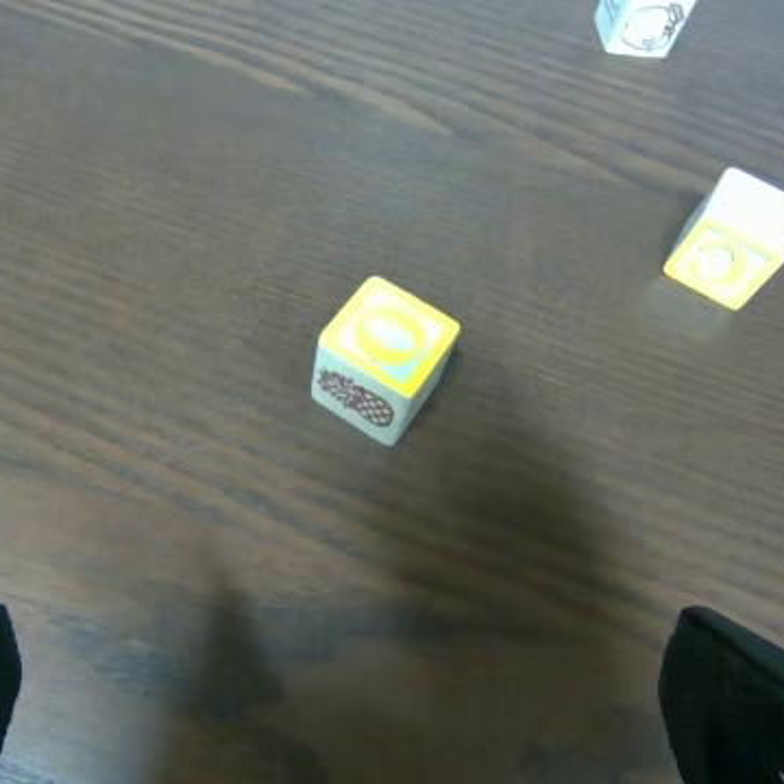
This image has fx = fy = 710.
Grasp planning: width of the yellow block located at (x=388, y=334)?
Approximately 3.0 centimeters.
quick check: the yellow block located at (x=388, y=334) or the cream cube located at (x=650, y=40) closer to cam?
The yellow block.
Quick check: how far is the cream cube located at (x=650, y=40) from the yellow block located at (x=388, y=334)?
Approximately 22.9 centimeters.
